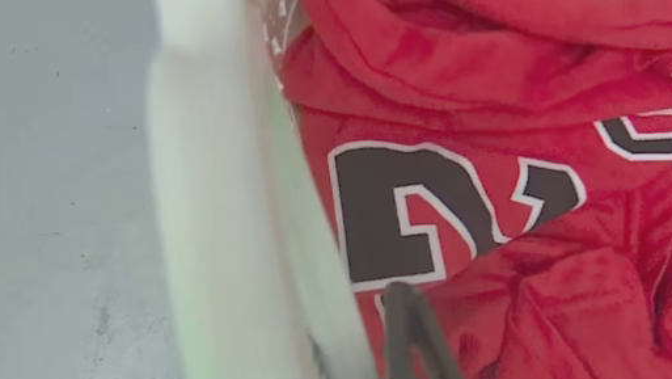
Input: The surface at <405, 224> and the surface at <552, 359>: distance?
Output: 2.7in
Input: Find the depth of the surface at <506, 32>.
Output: Maybe 8.4in.
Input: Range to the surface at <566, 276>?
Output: The camera is 8.5in from the surface at <566, 276>.
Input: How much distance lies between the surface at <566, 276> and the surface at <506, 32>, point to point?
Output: roughly 3.3in
